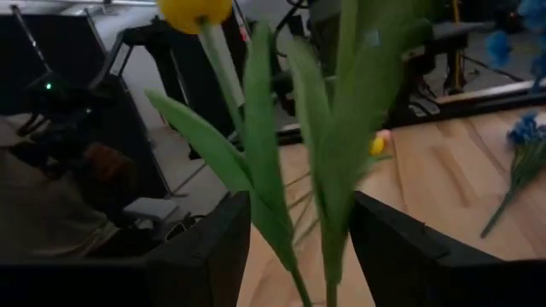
From the fingertips, how far forward (along the gripper axis) is the leaf located at (218, 153)?
A. 3.9 cm
B. 2.3 cm
Answer: B.
the move, not forward, that aims the claw at the leaf located at (218, 153)?
A. left by 3.6 cm, up by 1.2 cm
B. right by 3.6 cm, up by 1.2 cm
Answer: A.
Determine if the stem located at (508, 196) is positioned left of the end effector.
A. No
B. Yes
Answer: A.
